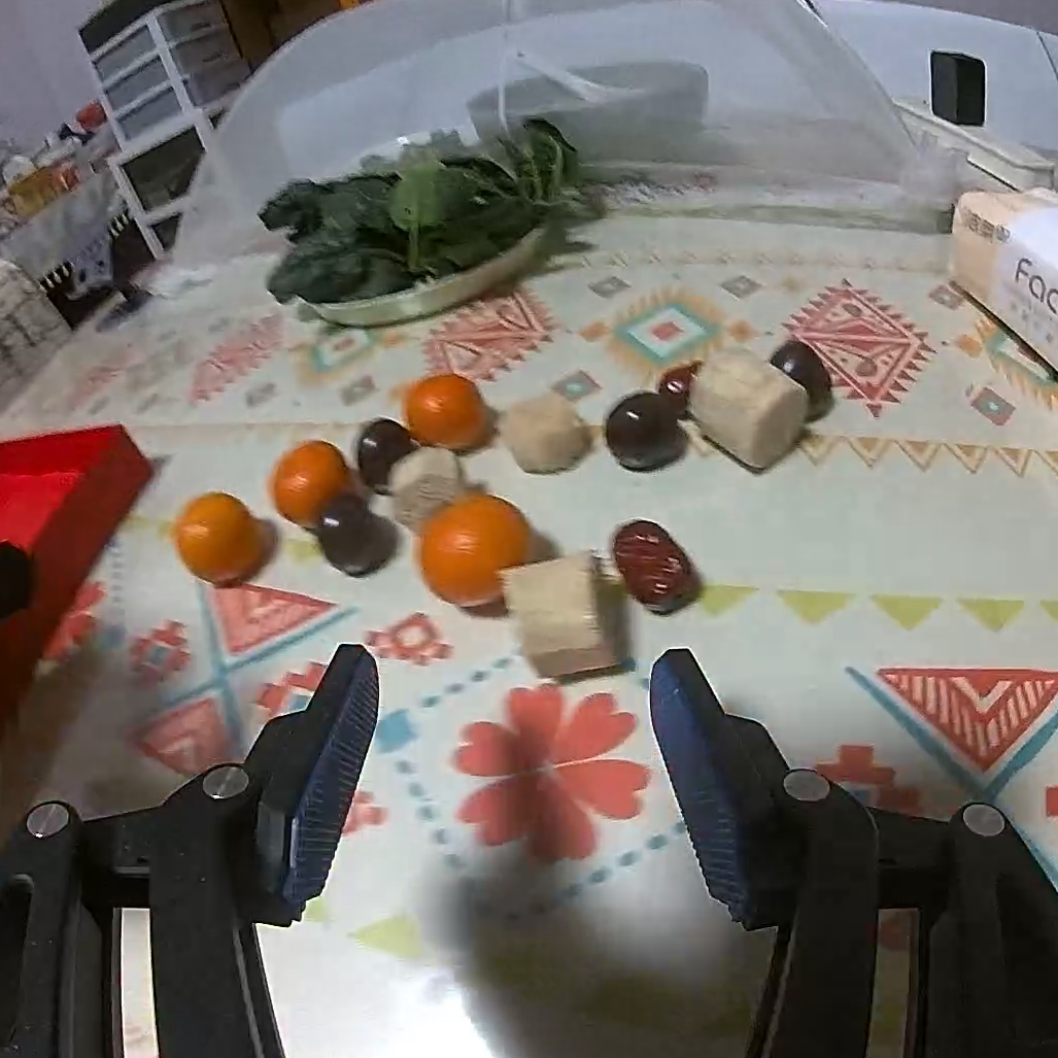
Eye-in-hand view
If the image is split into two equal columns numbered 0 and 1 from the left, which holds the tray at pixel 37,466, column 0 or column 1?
Column 0.
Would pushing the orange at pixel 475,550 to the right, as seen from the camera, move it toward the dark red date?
Yes.
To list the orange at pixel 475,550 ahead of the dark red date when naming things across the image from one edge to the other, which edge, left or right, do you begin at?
Left.
